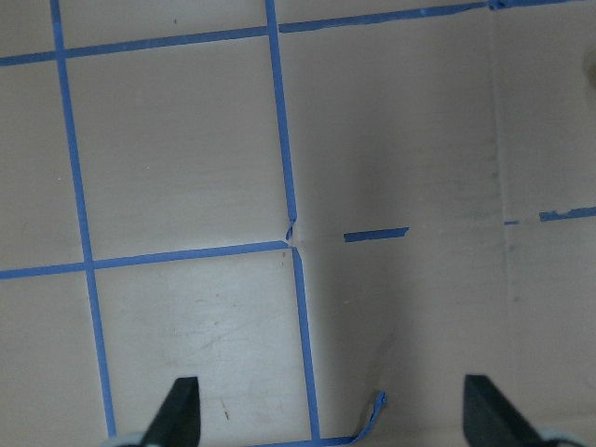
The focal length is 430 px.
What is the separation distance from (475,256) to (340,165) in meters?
0.187

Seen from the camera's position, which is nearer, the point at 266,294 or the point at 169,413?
the point at 169,413

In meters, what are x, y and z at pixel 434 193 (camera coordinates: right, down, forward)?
(0.151, -0.034, 0.491)

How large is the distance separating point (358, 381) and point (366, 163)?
0.254 m

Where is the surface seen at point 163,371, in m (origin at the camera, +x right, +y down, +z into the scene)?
(-0.163, 0.175, 0.508)

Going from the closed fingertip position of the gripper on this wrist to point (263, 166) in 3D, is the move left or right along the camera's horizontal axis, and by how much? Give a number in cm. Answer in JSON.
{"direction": "left", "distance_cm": 5.6}

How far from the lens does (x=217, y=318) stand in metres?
0.503

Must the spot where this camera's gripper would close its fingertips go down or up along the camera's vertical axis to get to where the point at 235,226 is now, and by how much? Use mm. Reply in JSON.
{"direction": "up", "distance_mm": 54}

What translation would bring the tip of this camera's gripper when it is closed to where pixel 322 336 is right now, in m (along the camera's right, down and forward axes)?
(0.012, 0.074, 0.342)

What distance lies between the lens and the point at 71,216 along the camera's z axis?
1.633ft

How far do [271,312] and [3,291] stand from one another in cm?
31.6

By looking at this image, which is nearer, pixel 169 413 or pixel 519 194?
pixel 169 413

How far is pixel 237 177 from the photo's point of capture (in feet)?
1.615

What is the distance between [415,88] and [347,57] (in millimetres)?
84

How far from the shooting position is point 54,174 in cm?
49.5

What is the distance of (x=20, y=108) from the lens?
0.490 m

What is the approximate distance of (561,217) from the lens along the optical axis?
491 millimetres

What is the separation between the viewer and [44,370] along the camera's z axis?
0.509 metres

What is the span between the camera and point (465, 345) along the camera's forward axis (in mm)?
502

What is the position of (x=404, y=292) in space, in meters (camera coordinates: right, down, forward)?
(0.119, 0.081, 0.499)

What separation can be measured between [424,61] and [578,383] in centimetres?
41.5

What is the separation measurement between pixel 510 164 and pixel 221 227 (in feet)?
1.108

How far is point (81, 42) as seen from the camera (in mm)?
485

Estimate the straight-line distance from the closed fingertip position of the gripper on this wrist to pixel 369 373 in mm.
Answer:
371
